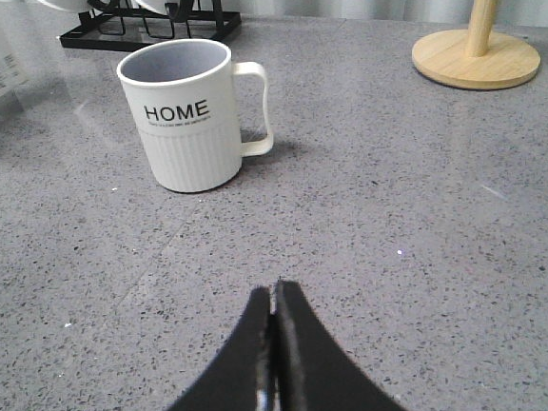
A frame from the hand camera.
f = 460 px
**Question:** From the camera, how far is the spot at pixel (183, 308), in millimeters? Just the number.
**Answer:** 276

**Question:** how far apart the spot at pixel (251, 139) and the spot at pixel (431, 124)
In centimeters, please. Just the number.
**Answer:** 15.9

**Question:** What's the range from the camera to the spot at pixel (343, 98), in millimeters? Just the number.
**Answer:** 462

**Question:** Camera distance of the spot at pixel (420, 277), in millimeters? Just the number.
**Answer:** 278

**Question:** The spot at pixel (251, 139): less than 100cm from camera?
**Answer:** yes

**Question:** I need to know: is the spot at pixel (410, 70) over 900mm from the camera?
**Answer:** no

